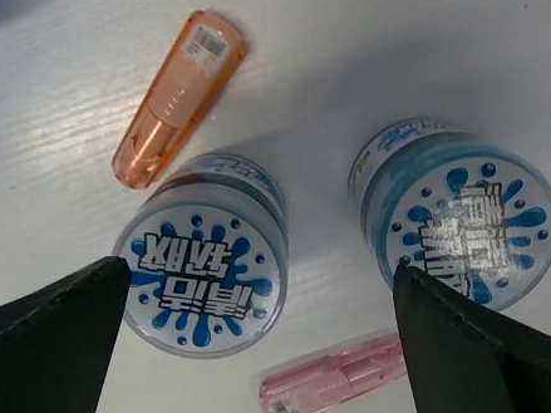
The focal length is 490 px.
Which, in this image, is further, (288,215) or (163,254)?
(288,215)

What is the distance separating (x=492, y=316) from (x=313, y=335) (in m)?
0.17

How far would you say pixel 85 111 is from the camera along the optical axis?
0.738 feet

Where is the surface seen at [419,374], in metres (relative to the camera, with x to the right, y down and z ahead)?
(0.036, 0.042, 0.121)

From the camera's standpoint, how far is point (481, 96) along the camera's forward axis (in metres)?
0.22

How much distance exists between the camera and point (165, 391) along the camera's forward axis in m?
0.27

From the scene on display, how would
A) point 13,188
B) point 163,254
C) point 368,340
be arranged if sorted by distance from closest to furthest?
point 163,254
point 13,188
point 368,340

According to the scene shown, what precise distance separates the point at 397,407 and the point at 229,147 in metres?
0.17

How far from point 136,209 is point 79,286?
0.405ft

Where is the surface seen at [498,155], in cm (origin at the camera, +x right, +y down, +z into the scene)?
(7.3, -1.7, 16.0)

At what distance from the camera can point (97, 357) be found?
0.13 m

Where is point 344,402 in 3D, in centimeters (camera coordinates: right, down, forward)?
(3.7, 10.4, 26.0)

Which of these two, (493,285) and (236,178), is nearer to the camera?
(493,285)

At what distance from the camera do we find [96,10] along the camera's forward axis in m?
0.21

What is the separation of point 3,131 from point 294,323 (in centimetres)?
16.9

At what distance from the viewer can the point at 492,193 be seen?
6.42 inches

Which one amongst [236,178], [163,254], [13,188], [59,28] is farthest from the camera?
[13,188]

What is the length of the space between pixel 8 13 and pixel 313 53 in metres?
0.13

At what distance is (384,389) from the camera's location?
0.27 metres

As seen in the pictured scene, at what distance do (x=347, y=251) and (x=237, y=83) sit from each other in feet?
0.31

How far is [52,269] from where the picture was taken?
24.9 centimetres

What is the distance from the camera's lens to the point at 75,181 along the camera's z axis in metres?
0.23

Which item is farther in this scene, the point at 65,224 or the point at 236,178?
the point at 65,224
